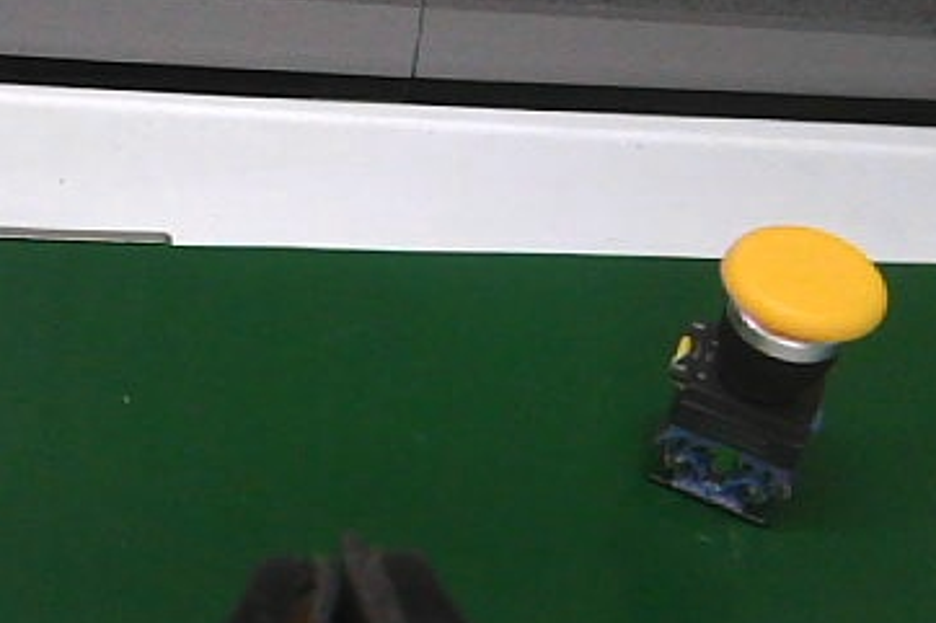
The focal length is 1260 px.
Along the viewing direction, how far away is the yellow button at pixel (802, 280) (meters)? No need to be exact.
Roughly 0.31 m
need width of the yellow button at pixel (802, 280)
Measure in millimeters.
Roughly 38 mm
